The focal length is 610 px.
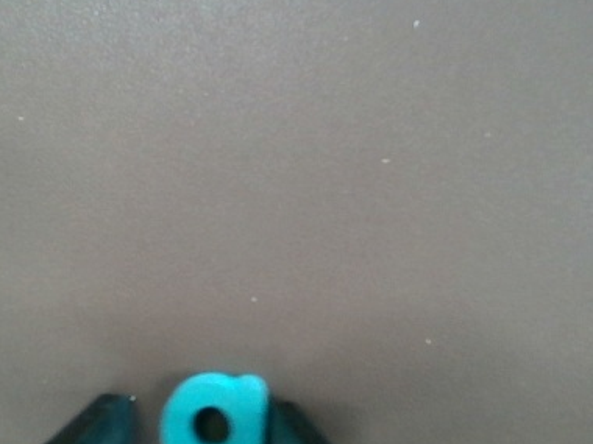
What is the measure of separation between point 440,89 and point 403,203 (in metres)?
0.029

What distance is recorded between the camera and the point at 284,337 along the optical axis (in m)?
0.152

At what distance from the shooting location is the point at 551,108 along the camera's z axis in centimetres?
15.1

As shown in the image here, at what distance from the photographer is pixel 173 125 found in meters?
0.148

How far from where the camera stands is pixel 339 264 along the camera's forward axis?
0.151 metres

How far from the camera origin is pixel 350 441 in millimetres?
153

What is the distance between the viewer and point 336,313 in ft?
0.498

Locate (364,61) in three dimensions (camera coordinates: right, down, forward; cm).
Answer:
(1.6, -3.9, 14.9)

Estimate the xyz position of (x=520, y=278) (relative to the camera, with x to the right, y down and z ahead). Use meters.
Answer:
(0.054, 0.014, 0.153)

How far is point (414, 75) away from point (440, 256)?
4.5cm

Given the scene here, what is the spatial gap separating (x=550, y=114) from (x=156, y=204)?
0.099 meters

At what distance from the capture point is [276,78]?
149mm

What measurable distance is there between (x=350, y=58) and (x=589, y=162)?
6.3 centimetres

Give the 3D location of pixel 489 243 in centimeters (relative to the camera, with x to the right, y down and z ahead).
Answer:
(4.7, 0.5, 15.2)

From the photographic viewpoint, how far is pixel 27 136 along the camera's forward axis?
0.481 ft

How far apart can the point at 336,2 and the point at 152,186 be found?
6.4 cm

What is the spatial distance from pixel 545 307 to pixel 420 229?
3.6 centimetres

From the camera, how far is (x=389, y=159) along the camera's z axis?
150 mm
